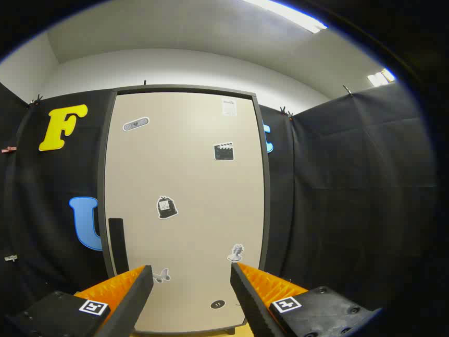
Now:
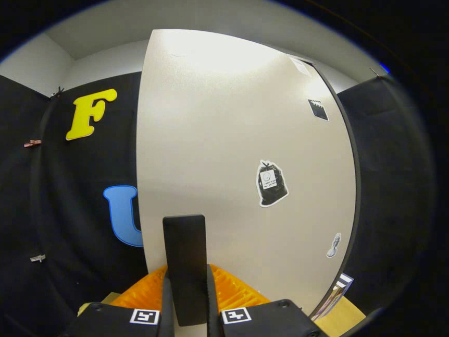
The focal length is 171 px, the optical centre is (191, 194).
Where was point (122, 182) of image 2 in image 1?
[85, 194]
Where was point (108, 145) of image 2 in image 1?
[75, 159]
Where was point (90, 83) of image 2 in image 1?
[66, 95]
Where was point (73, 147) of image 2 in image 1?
[45, 158]
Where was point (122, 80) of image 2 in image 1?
[94, 96]
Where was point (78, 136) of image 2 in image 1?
[49, 148]
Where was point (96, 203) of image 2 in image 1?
[61, 210]
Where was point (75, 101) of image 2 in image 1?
[50, 113]
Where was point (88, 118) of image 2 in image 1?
[60, 132]
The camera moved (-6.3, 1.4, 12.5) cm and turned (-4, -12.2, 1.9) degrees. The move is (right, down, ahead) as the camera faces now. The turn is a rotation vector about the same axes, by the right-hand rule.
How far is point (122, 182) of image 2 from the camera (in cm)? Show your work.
Match in image 1: (85, 194)
Lens distortion: too large to triangulate
Depth: about 67.0 cm
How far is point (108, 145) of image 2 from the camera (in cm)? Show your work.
Match in image 1: (75, 159)
Lens distortion: too large to triangulate
Depth: about 65.5 cm
